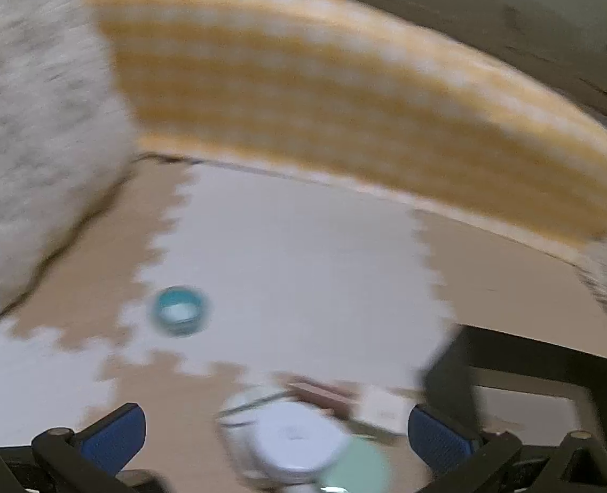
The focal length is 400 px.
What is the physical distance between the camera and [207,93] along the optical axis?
42.4cm

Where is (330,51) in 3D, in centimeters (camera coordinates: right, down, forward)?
(3.0, -20.2, 37.5)

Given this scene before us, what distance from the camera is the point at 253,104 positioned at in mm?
434

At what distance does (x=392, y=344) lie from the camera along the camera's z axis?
326 mm

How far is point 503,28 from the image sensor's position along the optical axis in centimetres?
132.6

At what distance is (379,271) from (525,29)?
166.6 centimetres

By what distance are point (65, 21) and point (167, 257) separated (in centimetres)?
24.8

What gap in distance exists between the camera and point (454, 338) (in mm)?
265

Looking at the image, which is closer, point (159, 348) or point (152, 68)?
point (159, 348)

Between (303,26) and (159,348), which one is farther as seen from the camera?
(303,26)

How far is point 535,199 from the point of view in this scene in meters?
0.491

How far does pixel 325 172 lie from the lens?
50.3cm

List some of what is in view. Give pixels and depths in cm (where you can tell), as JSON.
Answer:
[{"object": "black box", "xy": [539, 351], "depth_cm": 27.8}, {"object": "yellow checked cushion", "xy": [358, 101], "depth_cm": 41.7}, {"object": "small white box", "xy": [384, 407], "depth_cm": 25.0}, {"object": "teal tape ring", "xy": [179, 309]}, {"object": "green disc", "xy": [358, 474], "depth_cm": 21.4}, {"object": "brown tube", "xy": [321, 392], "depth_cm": 25.3}]

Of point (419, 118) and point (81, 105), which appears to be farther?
point (419, 118)

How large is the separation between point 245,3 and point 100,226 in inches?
10.52

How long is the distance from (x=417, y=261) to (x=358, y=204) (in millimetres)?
105

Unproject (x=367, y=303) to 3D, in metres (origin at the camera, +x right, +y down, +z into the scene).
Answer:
(0.058, 0.051, 0.356)

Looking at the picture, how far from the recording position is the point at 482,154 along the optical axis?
1.472 ft
